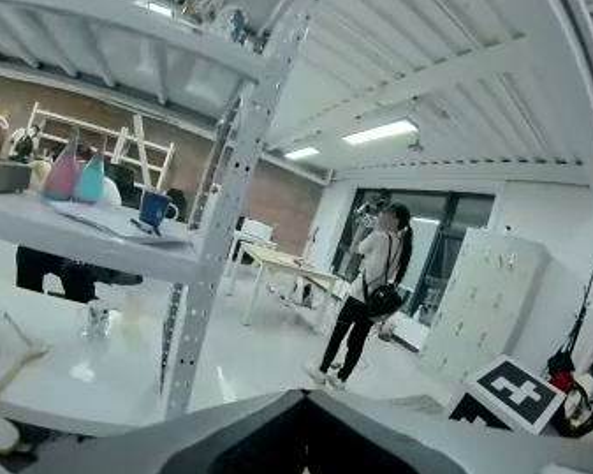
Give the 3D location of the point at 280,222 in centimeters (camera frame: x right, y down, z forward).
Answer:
(-32.8, -29.5, 548.2)

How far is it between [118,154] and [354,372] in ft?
17.955

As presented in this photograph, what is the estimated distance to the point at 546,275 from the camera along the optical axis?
2258 millimetres

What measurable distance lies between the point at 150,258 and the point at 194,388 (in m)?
1.451

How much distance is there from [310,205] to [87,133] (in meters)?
4.624

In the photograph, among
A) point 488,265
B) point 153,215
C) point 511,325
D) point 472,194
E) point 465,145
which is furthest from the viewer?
point 472,194

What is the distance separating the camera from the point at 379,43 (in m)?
1.997

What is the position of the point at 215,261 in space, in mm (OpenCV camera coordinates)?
(-157, 46, 503)

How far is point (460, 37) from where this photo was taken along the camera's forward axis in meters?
1.564

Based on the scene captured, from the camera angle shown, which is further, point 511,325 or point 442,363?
point 442,363

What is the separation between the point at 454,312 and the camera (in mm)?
2701

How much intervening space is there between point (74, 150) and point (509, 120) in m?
3.319

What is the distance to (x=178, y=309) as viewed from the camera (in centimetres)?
101.0

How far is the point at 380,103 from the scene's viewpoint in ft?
8.747

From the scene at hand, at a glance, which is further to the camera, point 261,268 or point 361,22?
point 261,268

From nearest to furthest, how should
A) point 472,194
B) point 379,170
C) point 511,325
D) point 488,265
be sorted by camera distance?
point 511,325
point 488,265
point 472,194
point 379,170

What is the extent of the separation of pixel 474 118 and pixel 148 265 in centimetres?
326.6

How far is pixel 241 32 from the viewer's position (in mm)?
488

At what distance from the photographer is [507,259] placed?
7.755 ft

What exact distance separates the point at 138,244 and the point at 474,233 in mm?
3343

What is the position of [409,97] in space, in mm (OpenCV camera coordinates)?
(1090, -1394, 2376)

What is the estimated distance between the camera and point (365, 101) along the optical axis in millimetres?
2914

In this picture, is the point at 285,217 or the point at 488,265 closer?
the point at 488,265
